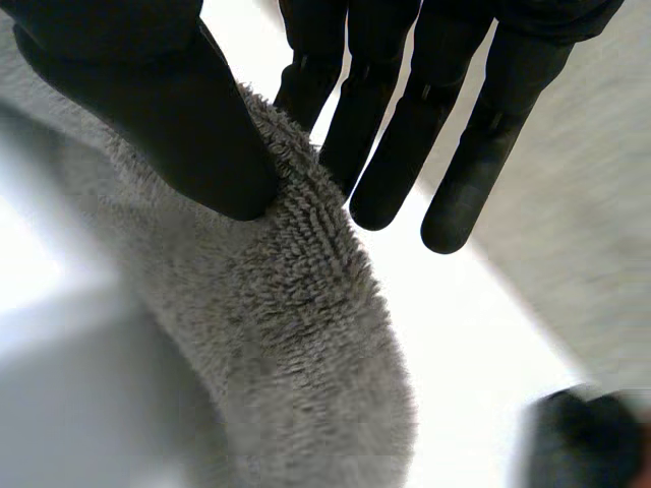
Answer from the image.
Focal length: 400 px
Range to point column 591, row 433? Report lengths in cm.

30.4 cm

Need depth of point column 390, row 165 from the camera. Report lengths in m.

0.134 m

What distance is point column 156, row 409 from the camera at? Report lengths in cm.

15.8 cm

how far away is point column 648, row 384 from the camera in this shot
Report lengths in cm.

55.9 cm

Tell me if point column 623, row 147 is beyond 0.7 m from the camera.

no

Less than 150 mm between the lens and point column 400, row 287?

no

